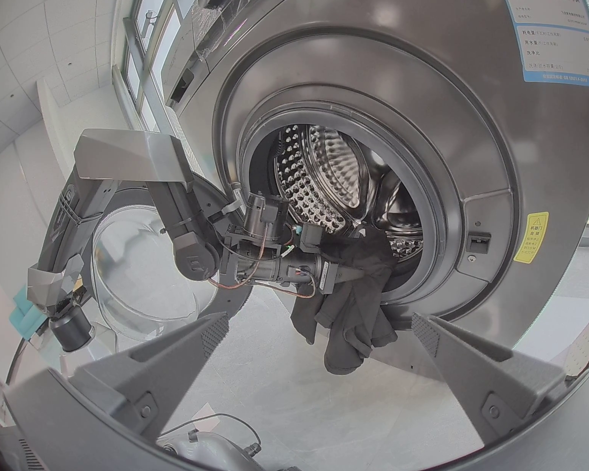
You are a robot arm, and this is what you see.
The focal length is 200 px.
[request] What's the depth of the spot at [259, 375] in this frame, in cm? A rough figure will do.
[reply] 58 cm
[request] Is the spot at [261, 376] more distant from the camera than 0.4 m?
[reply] yes
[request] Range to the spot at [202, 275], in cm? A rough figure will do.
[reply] 24 cm
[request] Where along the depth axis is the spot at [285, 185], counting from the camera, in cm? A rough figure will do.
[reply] 44 cm
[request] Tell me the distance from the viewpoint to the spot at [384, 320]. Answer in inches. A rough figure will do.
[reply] 12 in
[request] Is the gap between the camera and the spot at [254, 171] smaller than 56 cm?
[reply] yes
